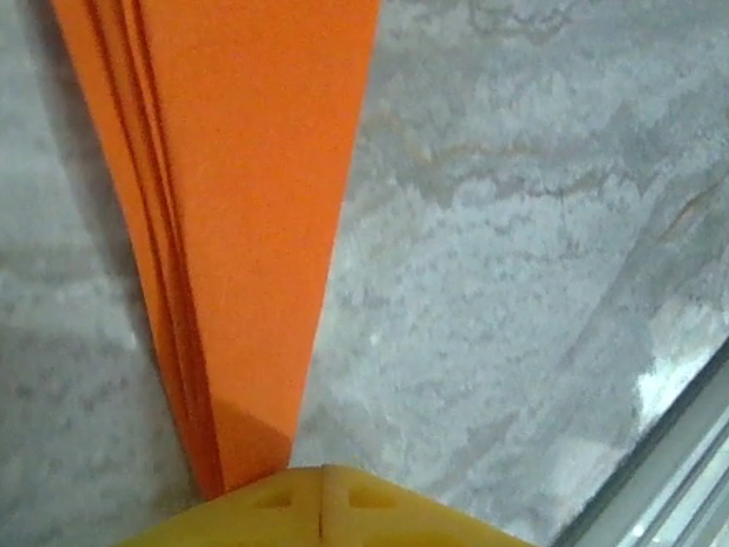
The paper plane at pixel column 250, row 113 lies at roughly 0.070 m from the camera.
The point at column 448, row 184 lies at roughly 0.105 m from the camera.
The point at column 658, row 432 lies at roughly 0.215 m from the camera.
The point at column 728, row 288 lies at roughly 0.214 m from the camera.
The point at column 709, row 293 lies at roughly 0.203 m from the camera.
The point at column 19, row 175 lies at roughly 0.060 m from the camera.
